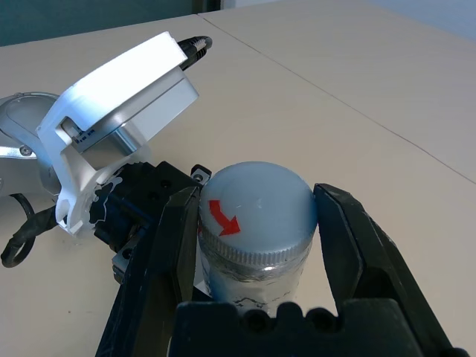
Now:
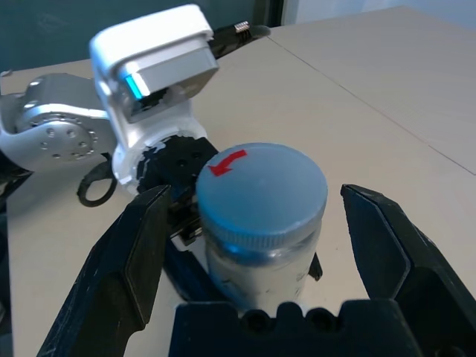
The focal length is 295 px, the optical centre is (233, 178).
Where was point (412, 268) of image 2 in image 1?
on the gripper
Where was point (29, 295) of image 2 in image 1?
out of view
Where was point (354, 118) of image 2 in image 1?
[305, 104]
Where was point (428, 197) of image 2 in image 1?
[385, 183]
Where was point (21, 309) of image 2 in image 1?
out of view
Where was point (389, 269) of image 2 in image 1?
on the gripper
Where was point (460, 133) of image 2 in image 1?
[406, 115]
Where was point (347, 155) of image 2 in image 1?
[302, 145]
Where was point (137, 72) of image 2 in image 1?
moved
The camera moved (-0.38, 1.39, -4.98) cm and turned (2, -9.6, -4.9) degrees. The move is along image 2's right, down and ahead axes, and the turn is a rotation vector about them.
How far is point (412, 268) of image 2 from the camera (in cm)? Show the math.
In image 1: it moves with the camera, so can't triangulate
Estimated depth ≈ 7.5 cm
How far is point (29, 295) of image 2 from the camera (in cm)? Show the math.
In image 1: out of view, so can't triangulate
Estimated depth ≈ 28.6 cm
